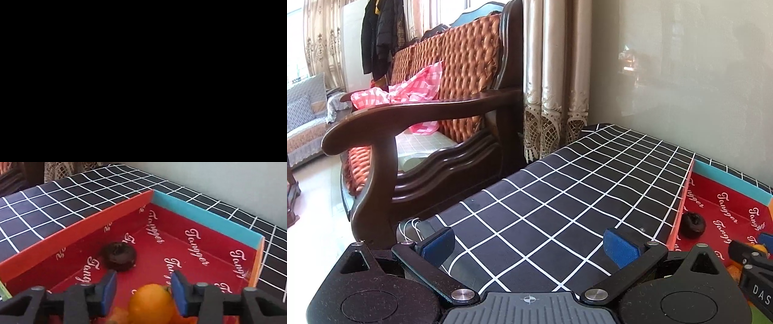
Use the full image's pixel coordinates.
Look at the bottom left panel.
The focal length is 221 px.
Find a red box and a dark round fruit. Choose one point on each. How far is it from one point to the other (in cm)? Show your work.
Red box: pixel (78, 235), depth ≈ 20.8 cm
Dark round fruit: pixel (119, 256), depth ≈ 23.3 cm
Difference across the image ≈ 4.4 cm
Depth difference = 23.3 − 20.8 = 2.5 cm
Total distance = √(difference across the image² + depth difference²) = √(4.4² + 2.5²) = 5.1 cm
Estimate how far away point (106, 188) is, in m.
0.435
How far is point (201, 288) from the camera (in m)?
0.093
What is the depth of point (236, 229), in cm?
25.6
